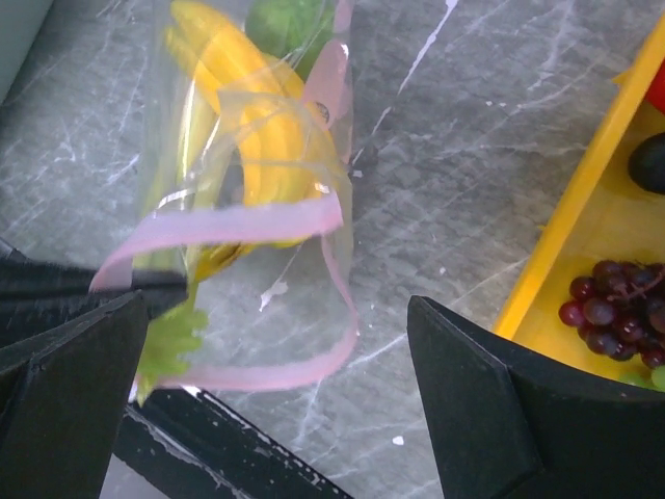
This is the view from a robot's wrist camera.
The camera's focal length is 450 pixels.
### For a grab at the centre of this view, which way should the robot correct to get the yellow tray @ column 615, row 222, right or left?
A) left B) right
B) right

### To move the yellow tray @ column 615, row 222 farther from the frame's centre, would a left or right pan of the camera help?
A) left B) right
A) left

